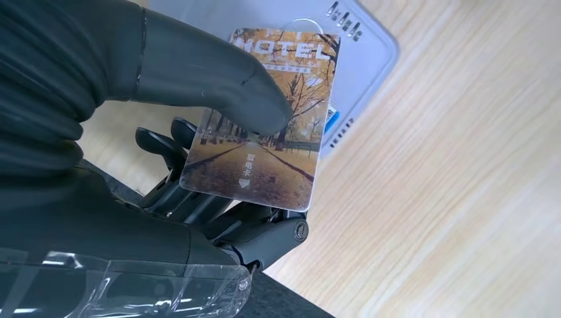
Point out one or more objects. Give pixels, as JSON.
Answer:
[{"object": "card reader", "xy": [358, 46]}]

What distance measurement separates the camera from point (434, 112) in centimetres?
20.0

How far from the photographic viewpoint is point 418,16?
0.18 metres

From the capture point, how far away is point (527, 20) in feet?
0.63

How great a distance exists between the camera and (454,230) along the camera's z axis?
0.23m

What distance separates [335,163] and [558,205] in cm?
19.9

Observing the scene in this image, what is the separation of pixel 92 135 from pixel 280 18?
135mm

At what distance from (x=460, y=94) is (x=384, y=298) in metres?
0.17

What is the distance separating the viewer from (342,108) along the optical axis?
0.18 meters

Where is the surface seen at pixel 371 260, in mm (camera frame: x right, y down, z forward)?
(72, 76, 222)

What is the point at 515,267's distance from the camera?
243mm

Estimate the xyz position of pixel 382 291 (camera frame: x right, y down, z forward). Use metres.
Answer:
(0.084, 0.104, 0.230)

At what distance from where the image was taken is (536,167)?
0.729 ft

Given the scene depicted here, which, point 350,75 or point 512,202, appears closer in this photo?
point 350,75

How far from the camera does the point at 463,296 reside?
0.24 metres

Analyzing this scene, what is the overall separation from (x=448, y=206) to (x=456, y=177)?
0.02 meters
